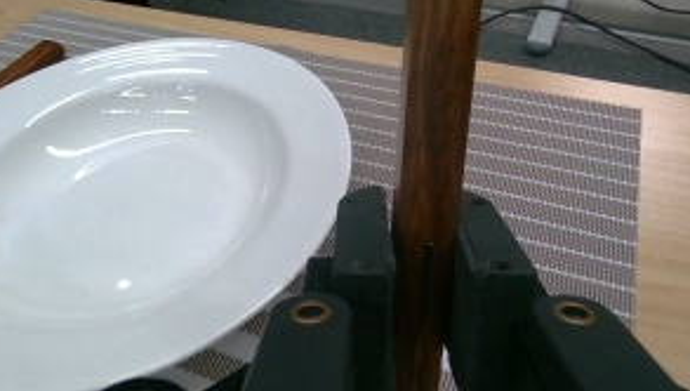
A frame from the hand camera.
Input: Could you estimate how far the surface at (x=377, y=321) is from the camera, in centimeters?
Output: 7.6 centimeters
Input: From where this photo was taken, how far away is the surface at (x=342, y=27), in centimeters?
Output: 161.3 centimeters
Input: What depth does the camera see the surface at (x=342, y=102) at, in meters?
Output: 0.304 meters
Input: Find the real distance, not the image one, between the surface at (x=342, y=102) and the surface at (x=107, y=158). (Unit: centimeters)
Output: 13.3 centimeters
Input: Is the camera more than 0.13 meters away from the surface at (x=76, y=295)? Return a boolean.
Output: true
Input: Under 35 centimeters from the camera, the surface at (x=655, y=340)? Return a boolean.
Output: true
